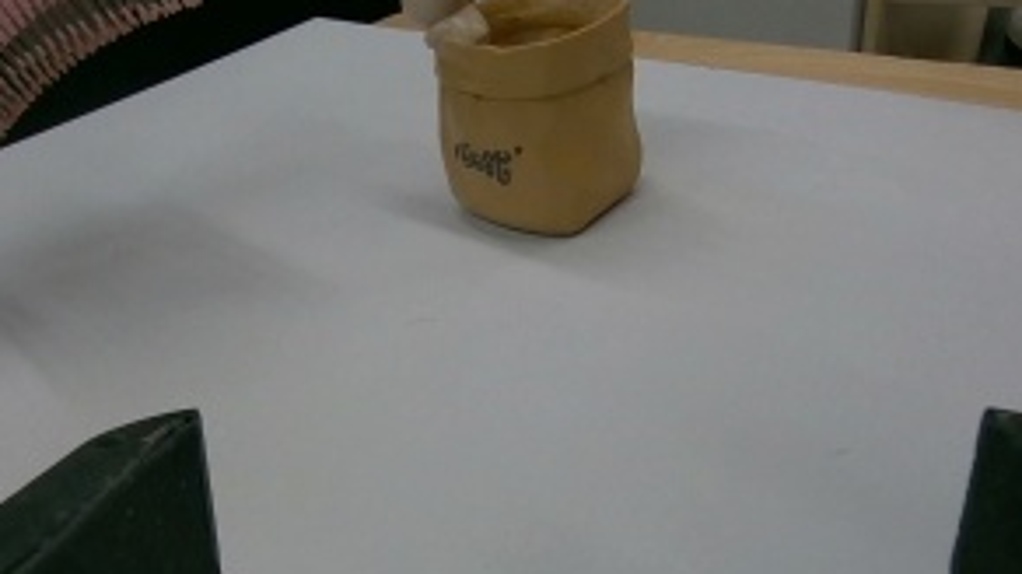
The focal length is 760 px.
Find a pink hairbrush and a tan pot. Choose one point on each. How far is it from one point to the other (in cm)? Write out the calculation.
Pink hairbrush: at (36, 15), depth: about 27.8 cm
Tan pot: at (537, 127), depth: about 27.9 cm
Difference in the image plane: about 18.9 cm
Depth difference = 27.9 - 27.8 = 0.1 cm
Straight-line distance = sqrt(difference in the image plane^2 + depth difference^2) = sqrt(18.9^2 + 0.1^2) = 18.9 cm
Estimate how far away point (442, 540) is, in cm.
20.3
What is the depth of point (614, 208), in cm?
32.2
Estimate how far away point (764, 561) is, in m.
0.18
